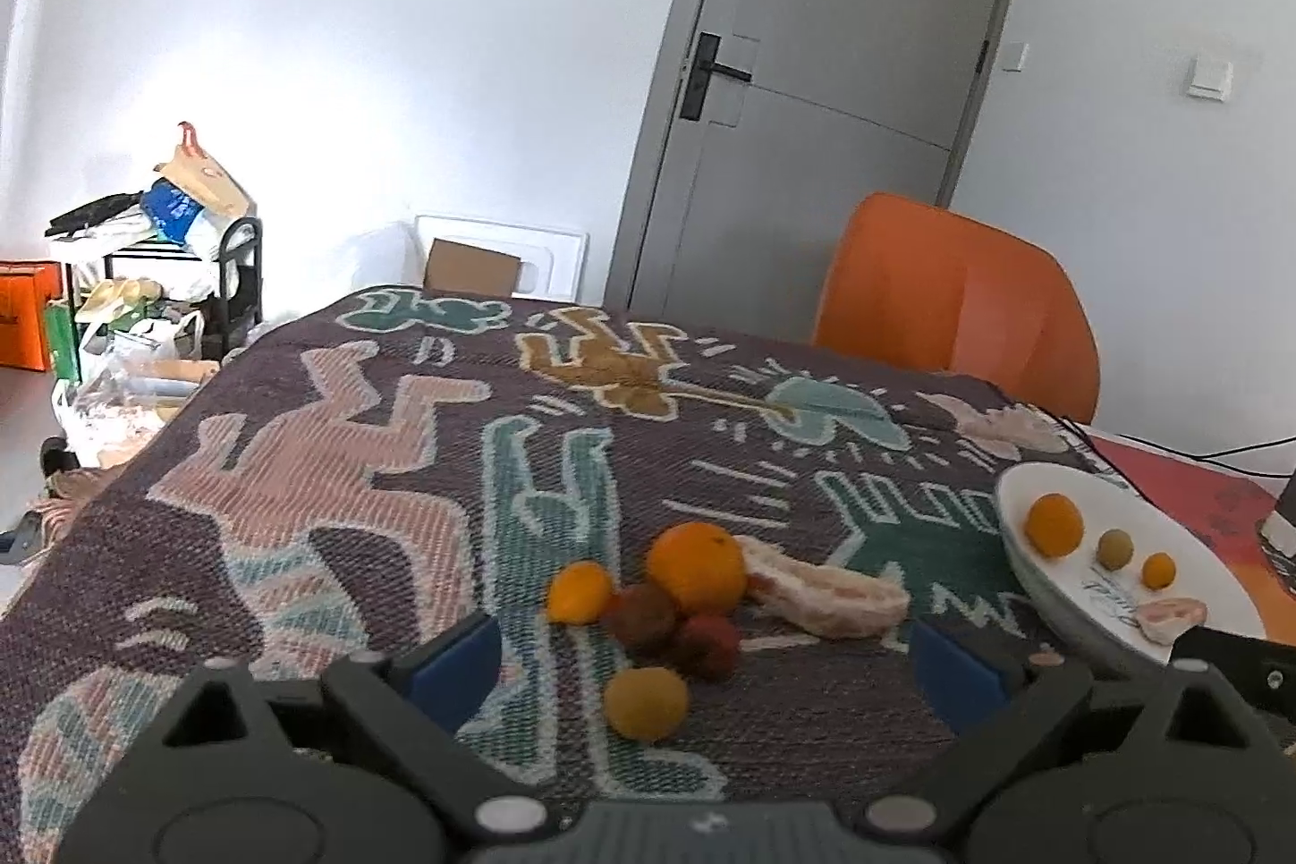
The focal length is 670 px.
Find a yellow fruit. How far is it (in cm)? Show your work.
Location: (647, 702)
Opposite edges: (603, 706), (689, 706)
Apparent size = 689 - 603 = 86 px
Actual size ≈ 2.8 cm
Depth = focal length * actual size / apparent size = 670 * 2.8 / 86 = 21.8 cm
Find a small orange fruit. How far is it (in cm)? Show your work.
Location: (580, 592)
Opposite edges: (547, 593), (614, 593)
Apparent size = 614 - 547 = 67 px
Actual size ≈ 2.5 cm
Depth = focal length * actual size / apparent size = 670 * 2.5 / 67 = 25.0 cm
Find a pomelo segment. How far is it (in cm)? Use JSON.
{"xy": [828, 601], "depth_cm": 26.9}
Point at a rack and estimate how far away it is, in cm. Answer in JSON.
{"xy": [153, 286], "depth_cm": 126.3}
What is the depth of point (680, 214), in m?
1.65
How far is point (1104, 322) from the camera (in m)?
1.15
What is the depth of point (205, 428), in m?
0.28
